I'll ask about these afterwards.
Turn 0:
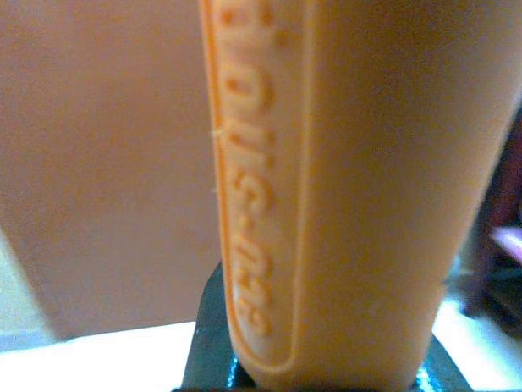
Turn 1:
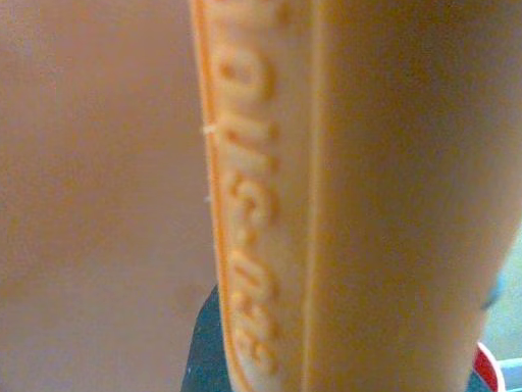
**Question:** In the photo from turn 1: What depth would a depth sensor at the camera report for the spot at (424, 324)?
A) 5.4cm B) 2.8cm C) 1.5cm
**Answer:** A

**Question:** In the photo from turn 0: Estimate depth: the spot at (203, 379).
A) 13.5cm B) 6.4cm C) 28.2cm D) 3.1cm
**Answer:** B

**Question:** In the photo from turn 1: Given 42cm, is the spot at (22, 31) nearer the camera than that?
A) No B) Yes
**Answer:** A

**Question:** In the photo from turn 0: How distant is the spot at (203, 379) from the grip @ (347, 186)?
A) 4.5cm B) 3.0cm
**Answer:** A

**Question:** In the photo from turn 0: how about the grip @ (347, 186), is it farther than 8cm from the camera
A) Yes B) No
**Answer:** B

